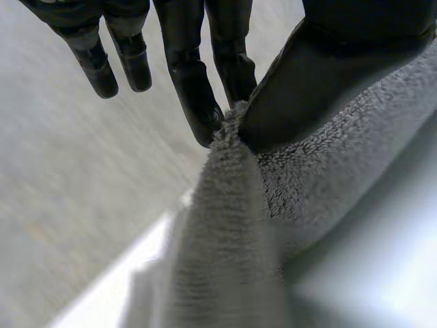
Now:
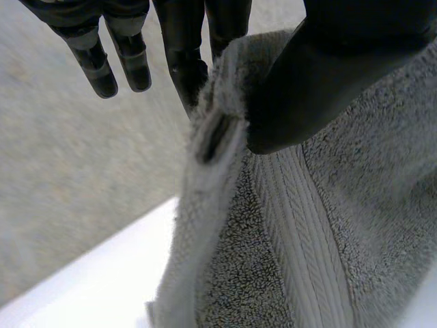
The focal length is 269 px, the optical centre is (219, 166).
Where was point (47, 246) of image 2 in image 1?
[36, 293]
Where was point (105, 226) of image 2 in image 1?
[99, 259]
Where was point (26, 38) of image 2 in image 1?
out of view
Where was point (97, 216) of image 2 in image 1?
[87, 249]
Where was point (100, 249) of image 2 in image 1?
[96, 285]
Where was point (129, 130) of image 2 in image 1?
[106, 148]
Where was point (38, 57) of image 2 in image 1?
out of view
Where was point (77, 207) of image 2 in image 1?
[63, 243]
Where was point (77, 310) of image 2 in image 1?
out of view
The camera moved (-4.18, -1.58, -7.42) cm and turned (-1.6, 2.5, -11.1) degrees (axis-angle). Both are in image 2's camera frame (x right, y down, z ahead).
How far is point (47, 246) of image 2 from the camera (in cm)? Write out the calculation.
Same point in image 1: (36, 293)
Lens distortion: small
Corrected for the turn = (36, 293) rotated by (1.6, -2.5, 11.1) degrees = (-1, 249)
Disparity in x = -1 - 47 = -48 px
Pixels from centre = -1 - 219 = -220 px
Depth = (focal length * move right - pixels from centre * move ahead) / disparity = (269 * (-4.18) - (-220) * (-7.42)) / (-48) = (-1124.42 - 1632.4) / (-48) = -2756.82 / (-48) = 57.4 cm
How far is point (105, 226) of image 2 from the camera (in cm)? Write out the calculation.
Same point in image 1: (99, 259)
Lens distortion: small
Corrected for the turn = (99, 259) rotated by (1.6, -2.5, 11.1) degrees = (70, 226)
Disparity in x = 70 - 105 = -35 px
Pixels from centre = 70 - 219 = -149 px
Depth = (focal length * move right - pixels from centre * move ahead) / disparity = (269 * (-4.18) - (-149) * (-7.42)) / (-35) = (-1124.42 - 1105.58) / (-35) = -2230 / (-35) = 63.7 cm
